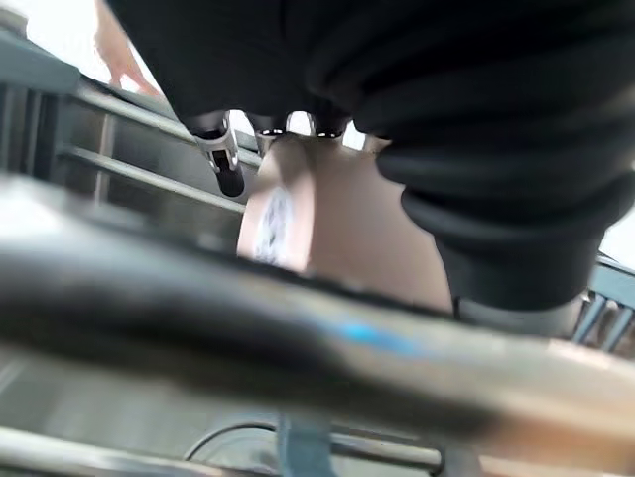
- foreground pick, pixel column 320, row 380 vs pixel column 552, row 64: Pixel column 552, row 64
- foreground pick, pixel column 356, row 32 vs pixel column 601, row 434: Pixel column 356, row 32
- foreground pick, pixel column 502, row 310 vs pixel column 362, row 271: Pixel column 502, row 310
